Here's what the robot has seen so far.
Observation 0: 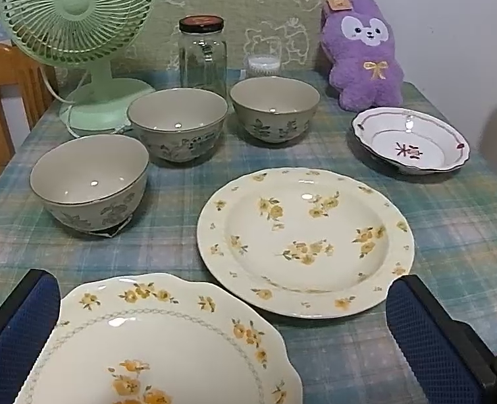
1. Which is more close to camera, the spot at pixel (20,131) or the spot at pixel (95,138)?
The spot at pixel (95,138), it seems.
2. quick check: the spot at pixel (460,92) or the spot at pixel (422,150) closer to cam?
The spot at pixel (422,150) is closer.
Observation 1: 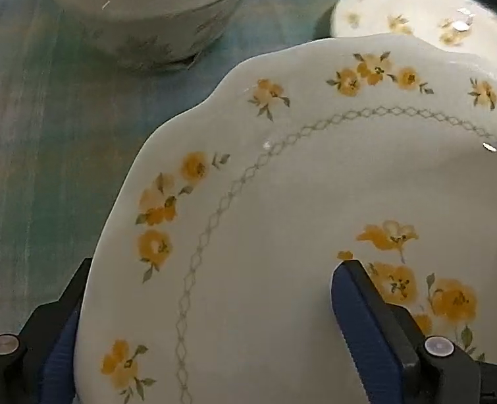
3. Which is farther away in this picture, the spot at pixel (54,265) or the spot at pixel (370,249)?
Looks like the spot at pixel (54,265).
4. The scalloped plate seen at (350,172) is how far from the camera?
The depth is 142mm.
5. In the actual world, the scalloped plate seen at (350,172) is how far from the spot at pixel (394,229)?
Approximately 26mm.
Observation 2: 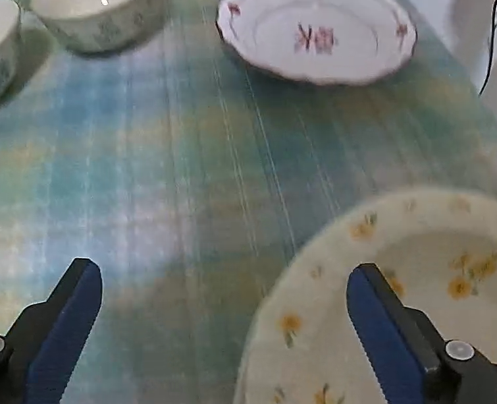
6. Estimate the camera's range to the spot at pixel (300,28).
About 351mm.
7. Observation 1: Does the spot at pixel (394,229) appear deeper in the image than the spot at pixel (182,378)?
yes
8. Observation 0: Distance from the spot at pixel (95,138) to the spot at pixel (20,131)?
Somewhere around 482mm.
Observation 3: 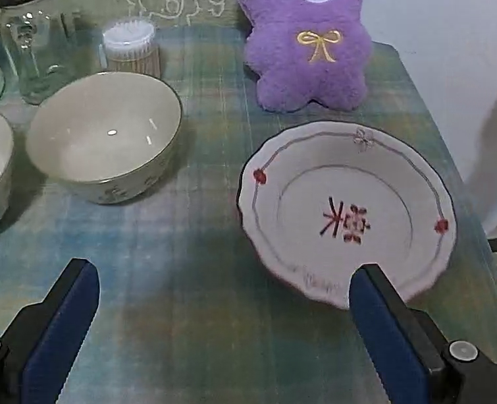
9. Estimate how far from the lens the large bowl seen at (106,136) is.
331mm from the camera.
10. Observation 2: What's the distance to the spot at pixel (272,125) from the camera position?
Roughly 298mm from the viewpoint.
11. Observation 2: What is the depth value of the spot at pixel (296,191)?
It's roughly 267mm from the lens.
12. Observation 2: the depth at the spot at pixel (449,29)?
I'd estimate 715mm.
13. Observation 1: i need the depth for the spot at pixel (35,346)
I'd estimate 75mm.
